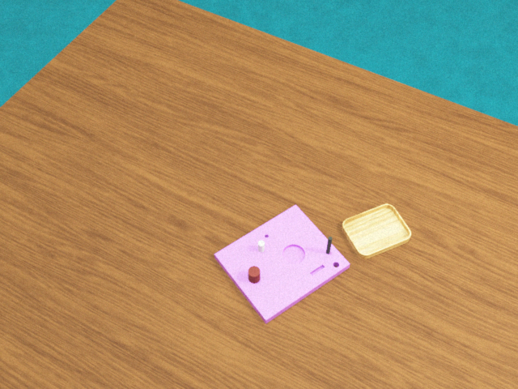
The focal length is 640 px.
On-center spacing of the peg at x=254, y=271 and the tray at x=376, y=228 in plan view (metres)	0.183
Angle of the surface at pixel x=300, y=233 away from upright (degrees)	90
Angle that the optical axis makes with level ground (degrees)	54
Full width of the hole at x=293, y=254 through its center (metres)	0.030
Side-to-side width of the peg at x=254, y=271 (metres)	0.016
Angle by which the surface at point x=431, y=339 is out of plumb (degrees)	90
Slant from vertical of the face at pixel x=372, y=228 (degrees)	90
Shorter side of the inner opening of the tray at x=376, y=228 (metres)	0.059
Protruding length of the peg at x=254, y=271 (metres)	0.018
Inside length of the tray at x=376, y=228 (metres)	0.077
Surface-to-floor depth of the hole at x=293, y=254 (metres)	0.005
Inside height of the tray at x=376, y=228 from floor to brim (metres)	0.008
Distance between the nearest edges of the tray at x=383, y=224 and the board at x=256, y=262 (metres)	0.021
